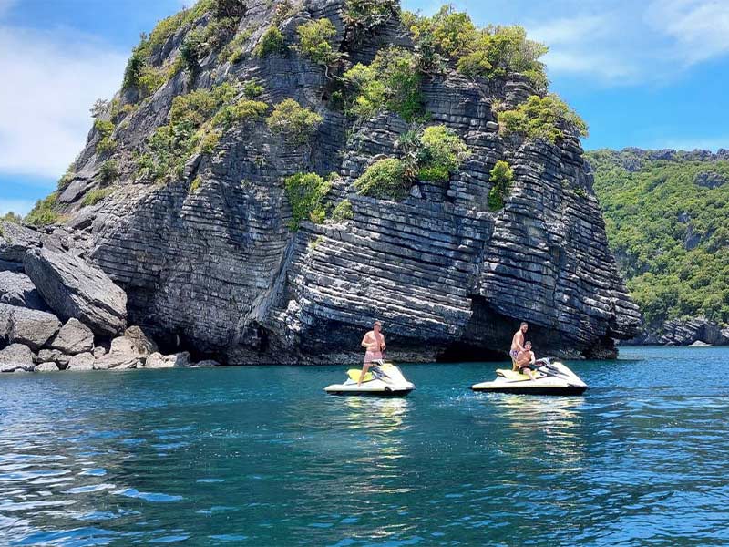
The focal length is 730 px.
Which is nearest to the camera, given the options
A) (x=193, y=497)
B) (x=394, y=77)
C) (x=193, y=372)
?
(x=193, y=497)

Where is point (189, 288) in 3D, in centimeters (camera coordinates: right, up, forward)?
(-1068, -92, 4433)

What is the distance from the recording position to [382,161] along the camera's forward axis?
132 ft

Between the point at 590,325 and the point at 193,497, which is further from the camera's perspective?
the point at 590,325

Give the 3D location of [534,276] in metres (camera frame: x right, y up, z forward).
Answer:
(8.96, -0.17, 38.54)

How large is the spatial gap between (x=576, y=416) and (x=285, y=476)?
8.97 metres

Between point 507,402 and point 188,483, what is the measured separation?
11.7m

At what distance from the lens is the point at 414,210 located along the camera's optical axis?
39.2 m

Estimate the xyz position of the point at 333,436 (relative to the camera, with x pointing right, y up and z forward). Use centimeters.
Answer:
(-65, -345, 1544)

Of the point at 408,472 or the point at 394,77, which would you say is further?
the point at 394,77

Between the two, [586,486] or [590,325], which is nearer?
[586,486]

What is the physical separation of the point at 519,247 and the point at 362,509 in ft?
99.6

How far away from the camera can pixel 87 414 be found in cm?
1994

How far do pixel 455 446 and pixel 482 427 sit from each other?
241 cm

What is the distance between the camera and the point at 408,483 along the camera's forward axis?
1108 centimetres

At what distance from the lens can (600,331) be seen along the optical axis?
41070 mm

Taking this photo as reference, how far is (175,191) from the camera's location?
44.6 metres

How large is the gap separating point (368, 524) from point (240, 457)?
501 cm

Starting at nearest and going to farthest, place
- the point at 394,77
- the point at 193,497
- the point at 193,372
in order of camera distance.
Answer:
the point at 193,497 → the point at 193,372 → the point at 394,77

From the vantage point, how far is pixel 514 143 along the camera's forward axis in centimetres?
4141

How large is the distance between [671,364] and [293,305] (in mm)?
20773

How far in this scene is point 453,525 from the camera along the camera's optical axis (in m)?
9.00

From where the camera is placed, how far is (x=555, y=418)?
17504 millimetres
